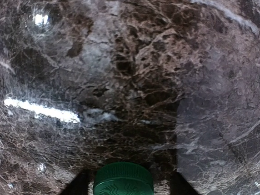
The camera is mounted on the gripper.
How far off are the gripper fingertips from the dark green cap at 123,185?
Around 1 centimetre to the dark green cap at 123,185.
